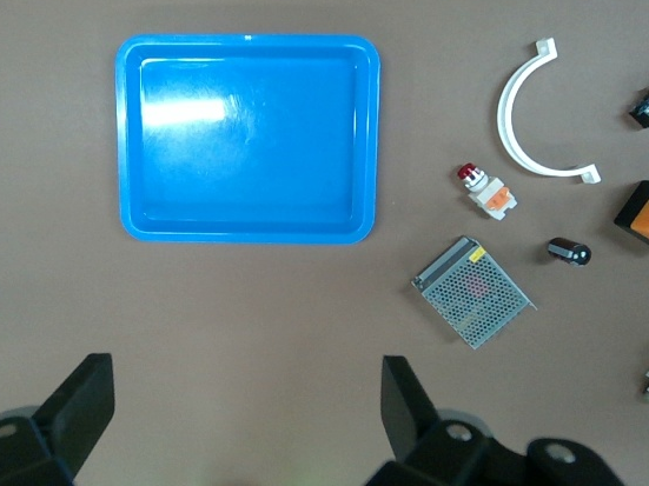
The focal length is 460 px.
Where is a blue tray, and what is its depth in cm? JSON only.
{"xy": [246, 132], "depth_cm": 60.8}
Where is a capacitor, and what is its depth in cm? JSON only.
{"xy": [571, 251], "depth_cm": 57.8}
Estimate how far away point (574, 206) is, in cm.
61.8
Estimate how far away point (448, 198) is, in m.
0.619
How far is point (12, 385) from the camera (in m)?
0.661
